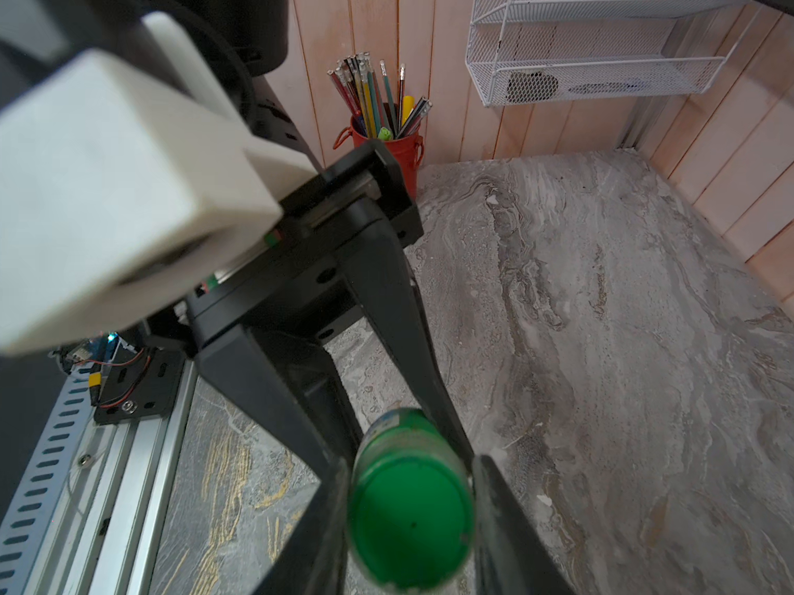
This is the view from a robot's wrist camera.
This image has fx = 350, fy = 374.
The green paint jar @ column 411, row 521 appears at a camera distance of 0.081 m.
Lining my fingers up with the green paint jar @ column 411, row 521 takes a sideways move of 0.001 m left.
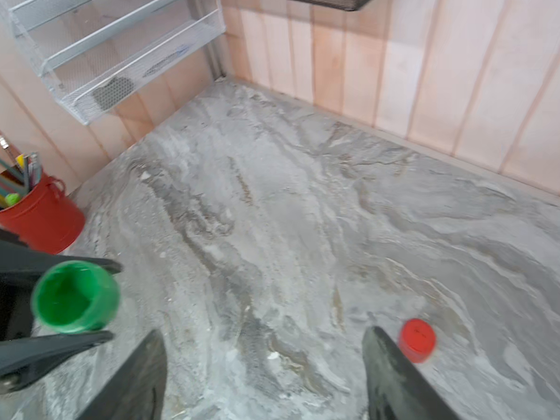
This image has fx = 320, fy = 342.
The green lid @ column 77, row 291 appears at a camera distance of 0.171 m.
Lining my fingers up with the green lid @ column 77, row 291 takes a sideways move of 0.105 m left.
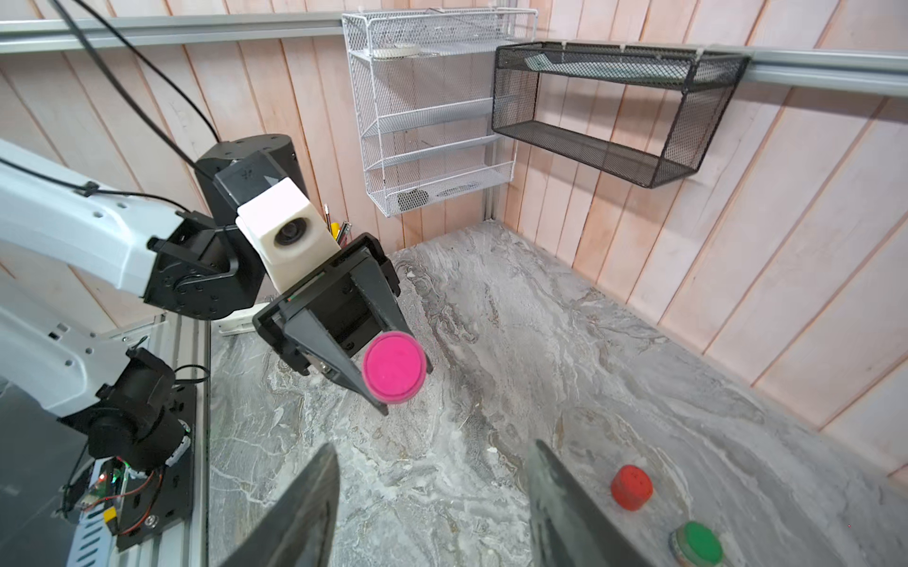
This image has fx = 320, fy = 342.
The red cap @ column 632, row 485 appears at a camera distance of 0.349 m.
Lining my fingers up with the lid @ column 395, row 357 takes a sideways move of 0.022 m left.
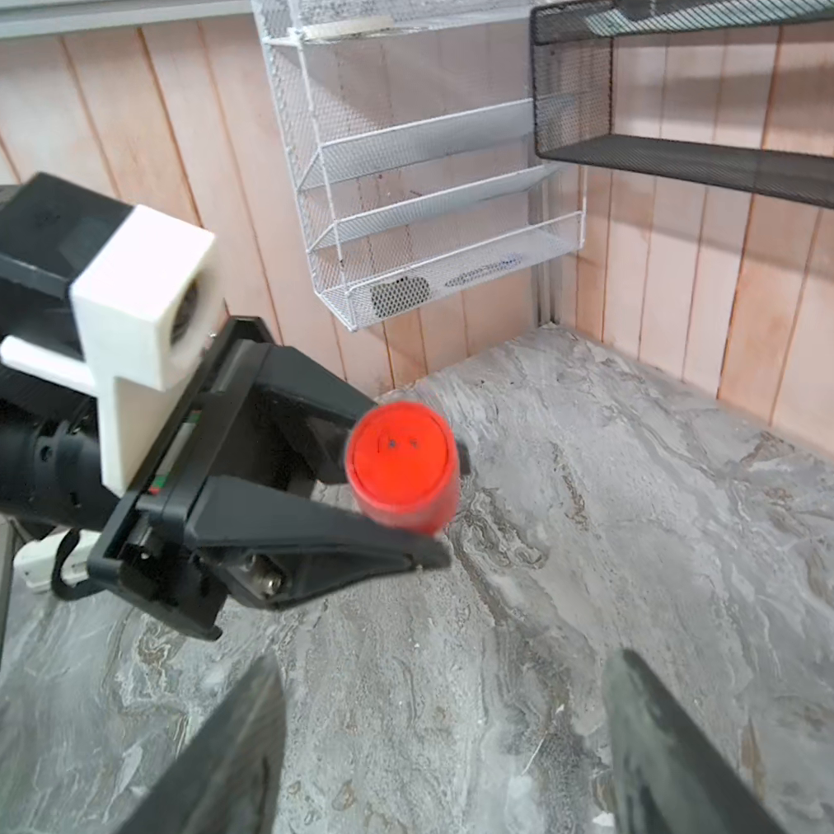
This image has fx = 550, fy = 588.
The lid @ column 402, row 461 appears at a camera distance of 0.159 m.
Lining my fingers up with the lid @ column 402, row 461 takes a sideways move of 0.015 m left.
